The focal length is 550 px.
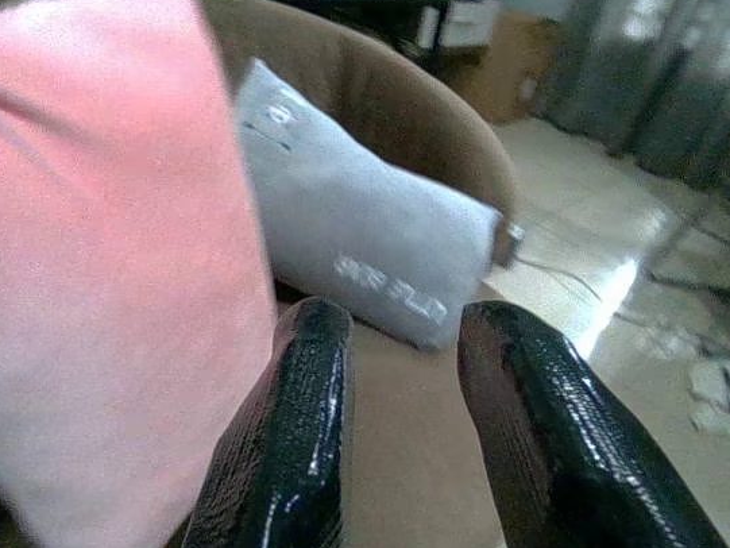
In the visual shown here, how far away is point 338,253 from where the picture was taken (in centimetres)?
66.2

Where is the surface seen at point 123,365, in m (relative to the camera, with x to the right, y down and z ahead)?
(-0.137, 0.052, 0.311)

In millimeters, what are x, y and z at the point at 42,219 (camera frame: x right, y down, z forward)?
(-157, -27, 266)

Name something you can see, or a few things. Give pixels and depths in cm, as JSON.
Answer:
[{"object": "sofa", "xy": [390, 110], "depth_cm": 83.3}, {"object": "grey pillow", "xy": [363, 250], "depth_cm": 66.3}]

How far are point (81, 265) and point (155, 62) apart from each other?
11.9 cm

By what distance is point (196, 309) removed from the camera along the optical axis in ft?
1.13

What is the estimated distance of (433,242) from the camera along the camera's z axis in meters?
0.68

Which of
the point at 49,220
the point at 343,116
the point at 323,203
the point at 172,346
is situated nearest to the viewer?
the point at 49,220

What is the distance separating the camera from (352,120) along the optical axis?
83.2 cm

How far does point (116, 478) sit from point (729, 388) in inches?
56.40

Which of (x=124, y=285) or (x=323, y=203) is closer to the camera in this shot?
(x=124, y=285)

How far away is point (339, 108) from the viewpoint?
0.83 metres

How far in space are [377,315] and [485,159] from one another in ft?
1.04

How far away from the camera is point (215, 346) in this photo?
0.36m

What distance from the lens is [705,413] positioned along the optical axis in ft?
4.20

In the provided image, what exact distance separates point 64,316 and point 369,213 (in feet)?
1.41

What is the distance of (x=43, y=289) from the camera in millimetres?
270

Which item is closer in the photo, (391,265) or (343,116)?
(391,265)
